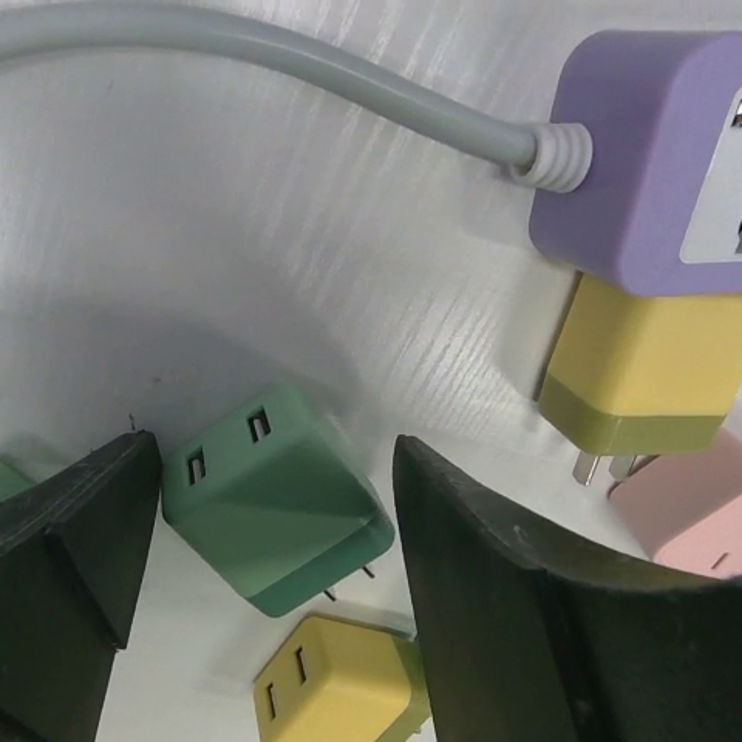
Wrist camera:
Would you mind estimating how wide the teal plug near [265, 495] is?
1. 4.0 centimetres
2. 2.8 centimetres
1
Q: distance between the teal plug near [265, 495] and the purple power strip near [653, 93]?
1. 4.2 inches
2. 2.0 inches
1
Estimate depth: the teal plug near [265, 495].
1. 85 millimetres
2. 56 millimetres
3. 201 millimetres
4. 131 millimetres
4
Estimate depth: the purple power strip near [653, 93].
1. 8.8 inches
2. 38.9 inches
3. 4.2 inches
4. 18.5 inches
3
